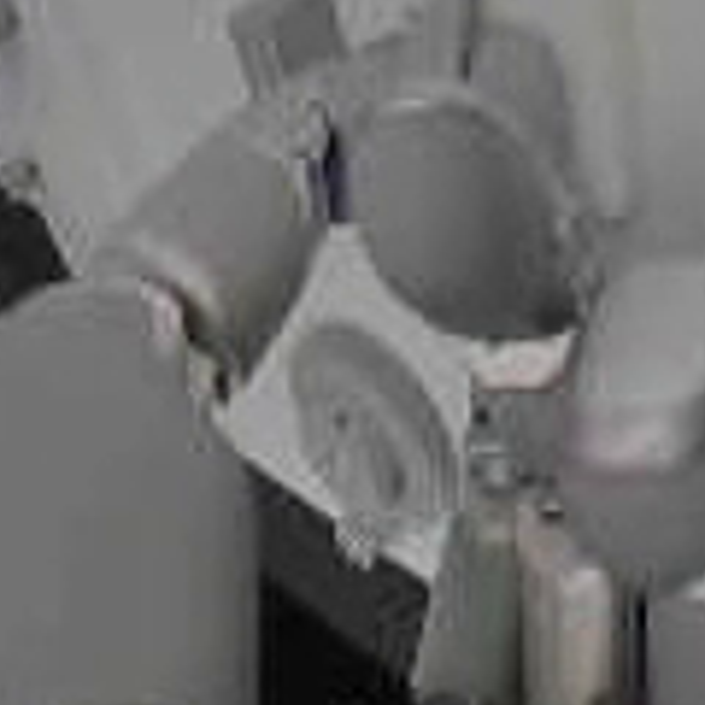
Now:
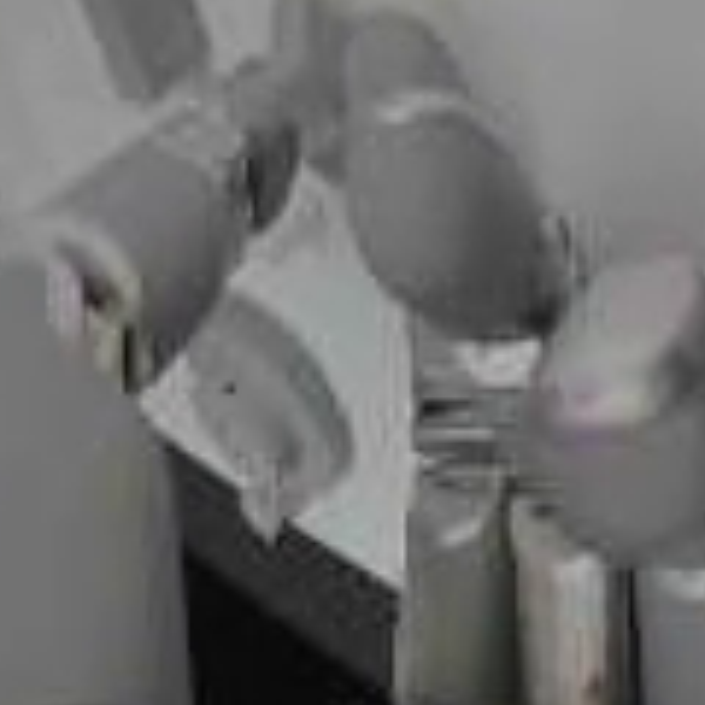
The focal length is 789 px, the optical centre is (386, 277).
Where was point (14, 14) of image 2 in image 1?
[128, 41]
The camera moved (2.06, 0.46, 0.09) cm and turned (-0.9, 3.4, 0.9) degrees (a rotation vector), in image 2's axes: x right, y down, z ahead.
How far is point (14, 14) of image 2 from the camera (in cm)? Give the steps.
Same point in image 1: (128, 41)
Lens distortion: too large to triangulate
Depth by eye ≈ 21.5 cm
